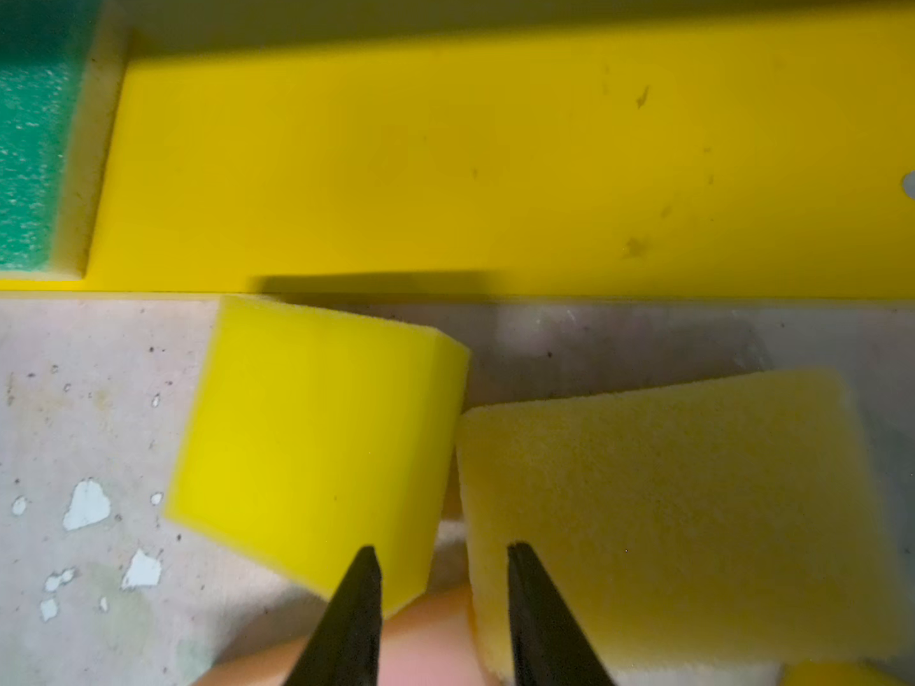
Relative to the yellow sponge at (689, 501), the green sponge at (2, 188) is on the left in the image.
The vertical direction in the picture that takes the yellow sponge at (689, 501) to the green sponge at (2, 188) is up.
